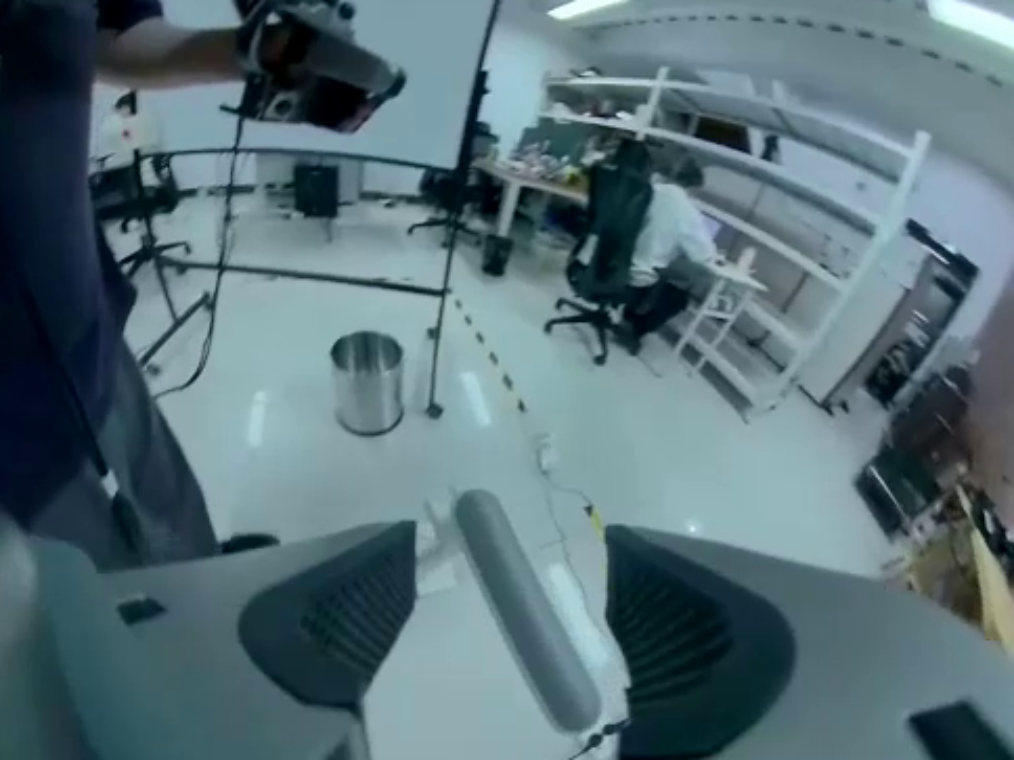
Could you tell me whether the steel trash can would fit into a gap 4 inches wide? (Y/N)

N.

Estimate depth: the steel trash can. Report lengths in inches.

36.0 inches.

